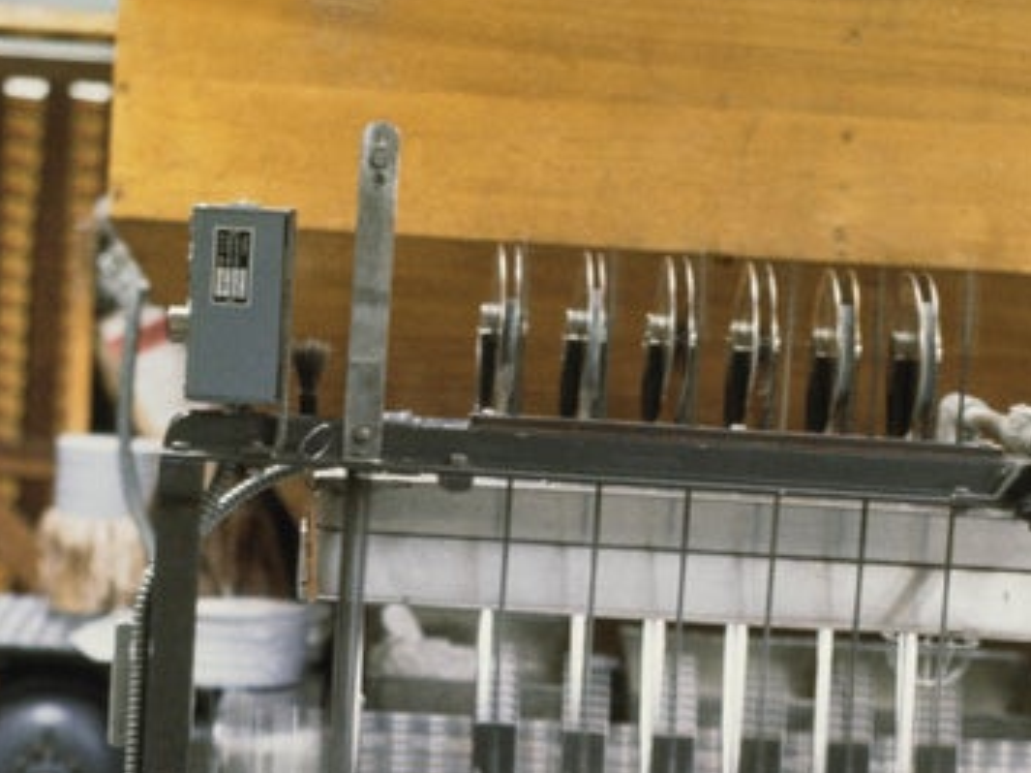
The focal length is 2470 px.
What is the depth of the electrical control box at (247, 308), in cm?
248.8
